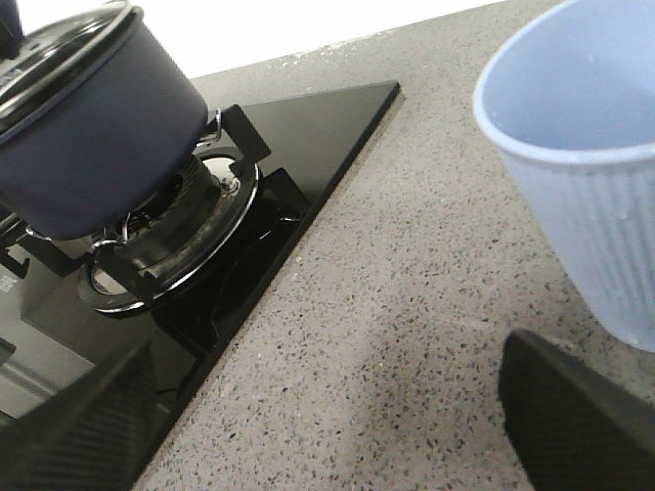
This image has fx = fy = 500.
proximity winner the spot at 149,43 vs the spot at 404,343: The spot at 404,343
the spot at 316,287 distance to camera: 11 inches
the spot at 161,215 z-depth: 14 inches
